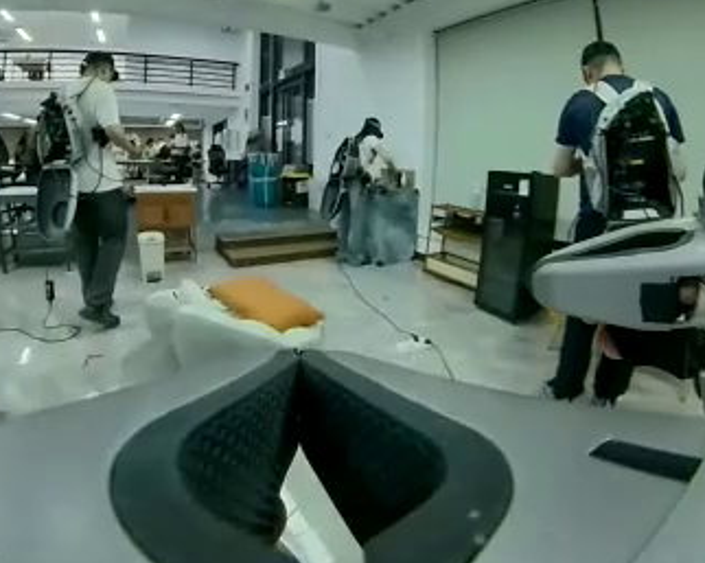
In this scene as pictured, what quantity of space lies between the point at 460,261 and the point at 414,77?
6.761 feet

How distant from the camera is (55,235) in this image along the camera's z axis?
4.751 feet

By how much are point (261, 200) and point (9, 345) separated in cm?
443.7

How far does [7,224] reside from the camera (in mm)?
2269

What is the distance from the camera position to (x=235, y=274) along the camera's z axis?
3.02 m

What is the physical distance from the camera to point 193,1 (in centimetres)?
244.7

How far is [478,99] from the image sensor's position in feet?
9.73

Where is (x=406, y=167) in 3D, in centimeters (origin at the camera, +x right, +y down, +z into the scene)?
(65.5, -130.3, 373.5)

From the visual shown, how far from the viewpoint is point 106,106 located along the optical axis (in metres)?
1.43

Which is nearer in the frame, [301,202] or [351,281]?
[351,281]

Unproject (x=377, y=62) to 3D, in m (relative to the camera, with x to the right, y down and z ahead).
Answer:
(0.401, -2.691, 3.571)

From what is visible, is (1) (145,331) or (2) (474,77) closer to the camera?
(1) (145,331)

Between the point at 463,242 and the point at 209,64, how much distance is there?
4.69m

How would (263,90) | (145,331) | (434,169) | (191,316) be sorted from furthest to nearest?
1. (263,90)
2. (434,169)
3. (145,331)
4. (191,316)

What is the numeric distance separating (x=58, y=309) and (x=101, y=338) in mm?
612

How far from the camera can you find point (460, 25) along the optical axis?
2.79 m

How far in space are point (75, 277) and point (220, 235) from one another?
1.61 meters

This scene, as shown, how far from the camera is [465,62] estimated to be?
2.92 meters

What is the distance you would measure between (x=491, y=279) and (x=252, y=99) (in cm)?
452.0

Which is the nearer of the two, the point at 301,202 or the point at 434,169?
the point at 434,169

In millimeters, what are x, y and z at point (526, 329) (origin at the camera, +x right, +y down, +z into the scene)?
(1247, 381, 2380)

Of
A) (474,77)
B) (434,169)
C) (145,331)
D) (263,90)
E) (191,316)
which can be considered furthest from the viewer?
(263,90)

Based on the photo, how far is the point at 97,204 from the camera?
5.242 feet
